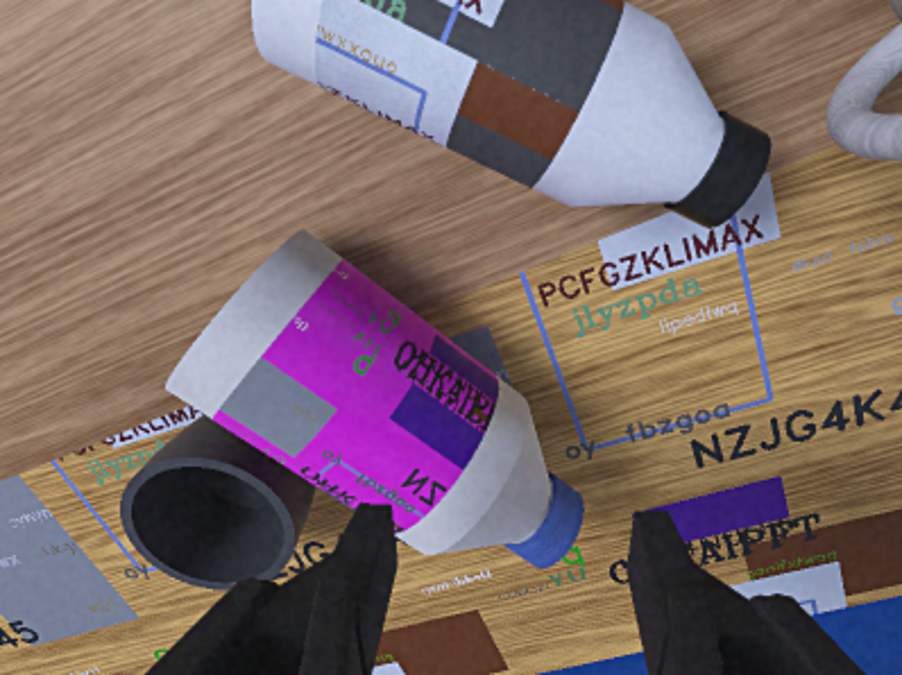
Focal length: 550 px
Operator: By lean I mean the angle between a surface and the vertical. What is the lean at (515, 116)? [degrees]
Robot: 69 deg.
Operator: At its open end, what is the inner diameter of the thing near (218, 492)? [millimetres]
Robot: 54 mm.
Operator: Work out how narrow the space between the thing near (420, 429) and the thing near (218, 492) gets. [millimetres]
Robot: 16 mm.
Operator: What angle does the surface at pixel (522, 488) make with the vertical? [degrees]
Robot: 36 deg.
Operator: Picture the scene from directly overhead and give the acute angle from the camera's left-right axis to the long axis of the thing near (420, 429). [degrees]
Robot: 39 deg.
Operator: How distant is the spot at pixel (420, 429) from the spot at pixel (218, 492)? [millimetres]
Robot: 132 mm.
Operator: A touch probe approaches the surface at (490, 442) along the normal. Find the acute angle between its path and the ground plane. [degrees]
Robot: 38 deg.
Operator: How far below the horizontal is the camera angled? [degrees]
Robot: 62 deg.
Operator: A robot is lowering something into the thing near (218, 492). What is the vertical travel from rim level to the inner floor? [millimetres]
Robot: 34 mm.
